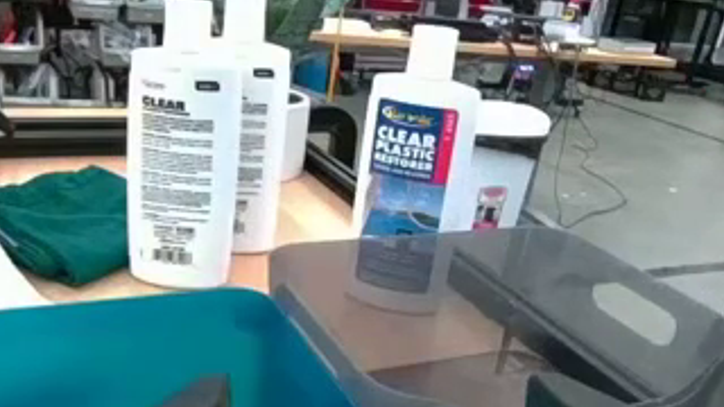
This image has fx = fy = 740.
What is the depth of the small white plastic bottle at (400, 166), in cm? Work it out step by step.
Physical size ~ 6.9 cm
Opposite edges: (358, 164), (468, 171)
Size in the image = sqrt((468 - 358)**2 + (171 - 164)**2) = 110 px
Depth = focal length * physical size / size in the image = 740 * 6.9 / 110 = 46.4 cm
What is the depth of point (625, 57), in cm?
272.9
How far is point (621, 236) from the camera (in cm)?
321.2
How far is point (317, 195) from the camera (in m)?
0.683
